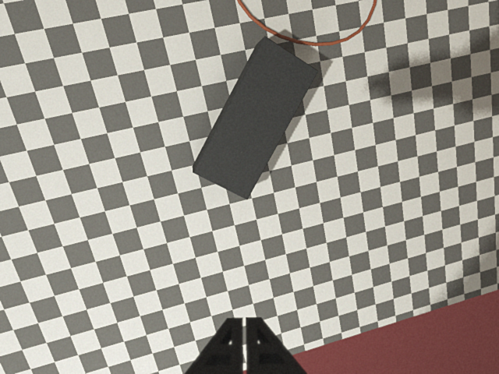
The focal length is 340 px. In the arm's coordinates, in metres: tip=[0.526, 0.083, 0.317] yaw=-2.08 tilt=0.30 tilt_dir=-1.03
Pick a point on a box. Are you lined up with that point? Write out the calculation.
Box: pixel (254, 118)
Going straight down, the gripper lands at: (205, 174)
Gap right in the image ≈ 0.044 m
Gap up in the image ≈ 0.058 m
Image right, in the arm's axes = (cos(yaw), sin(yaw)) = (cos(-2.08), sin(-2.08)) = (-0.487, -0.873)
Image up, in the arm's axes = (-sin(yaw), cos(yaw)) = (0.873, -0.487)
Move = gap right * image right + gap up * image up = 0.044 * (-0.487, -0.873) + 0.058 * (0.873, -0.487) = (0.029, -0.067) m
Goal = tip + move = (0.526, 0.083) + (0.029, -0.067) = (0.555, 0.016) m
Distance to move = sqrt(0.029^2 + (-0.067)^2) = 0.073 m
Lined up (within 0.02 m)? 0.073 >= 0.02, so no
